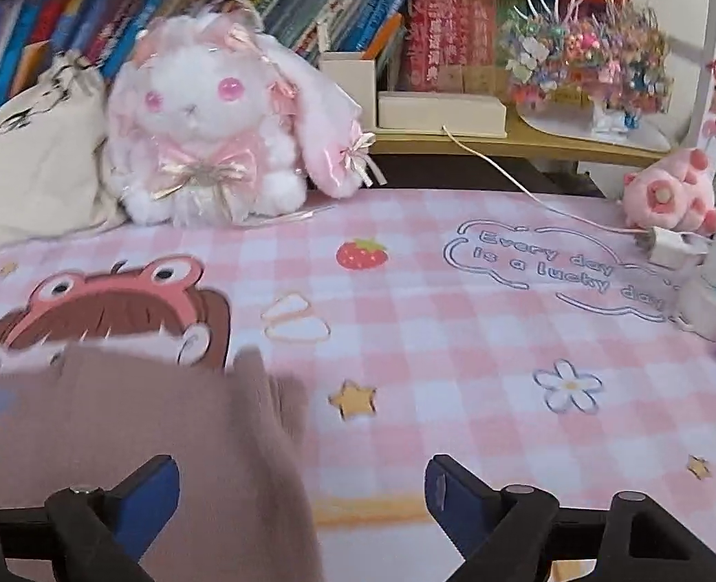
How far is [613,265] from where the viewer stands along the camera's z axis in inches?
14.73

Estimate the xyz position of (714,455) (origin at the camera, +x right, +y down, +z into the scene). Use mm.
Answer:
(208, 86, 231)

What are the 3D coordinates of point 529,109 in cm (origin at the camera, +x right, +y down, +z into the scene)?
(17.9, -18.9, 48.8)

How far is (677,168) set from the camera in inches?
15.35

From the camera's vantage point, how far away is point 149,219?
415 millimetres

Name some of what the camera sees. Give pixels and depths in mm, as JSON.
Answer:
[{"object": "rabbit toy", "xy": [206, 111], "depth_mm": 357}, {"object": "checked sheet", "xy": [454, 331], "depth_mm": 314}, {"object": "mauve garment", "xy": [151, 434], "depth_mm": 243}]

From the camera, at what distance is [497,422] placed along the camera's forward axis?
0.257 meters

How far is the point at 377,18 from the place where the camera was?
460 millimetres

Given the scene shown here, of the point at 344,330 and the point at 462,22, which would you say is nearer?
the point at 344,330

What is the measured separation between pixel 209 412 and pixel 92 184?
10.83 inches

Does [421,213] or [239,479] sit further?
[421,213]

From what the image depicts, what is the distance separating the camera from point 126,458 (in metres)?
0.231

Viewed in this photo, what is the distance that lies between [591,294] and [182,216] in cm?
32.5

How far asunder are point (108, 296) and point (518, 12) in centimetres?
45.2

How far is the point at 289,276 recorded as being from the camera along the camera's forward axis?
0.360 m

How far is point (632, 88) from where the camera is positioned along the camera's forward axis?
1.477 ft

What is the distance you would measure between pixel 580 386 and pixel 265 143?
0.930 feet
